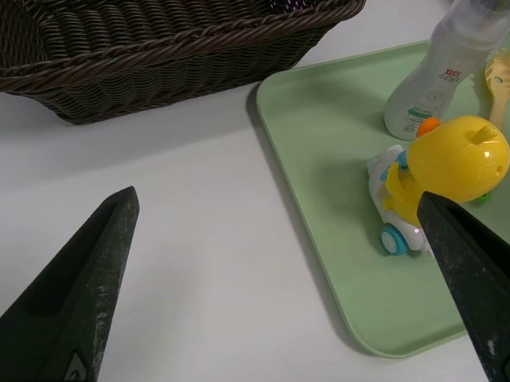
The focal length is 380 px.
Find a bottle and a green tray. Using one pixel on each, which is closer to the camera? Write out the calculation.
Bottle: pixel (471, 31), depth ≈ 23.8 cm
Green tray: pixel (319, 101), depth ≈ 36.3 cm
Comparison: 23.8 < 36.3
Closer: bottle
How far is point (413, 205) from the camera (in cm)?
26.6
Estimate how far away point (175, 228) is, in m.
0.308
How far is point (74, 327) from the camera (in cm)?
7.4
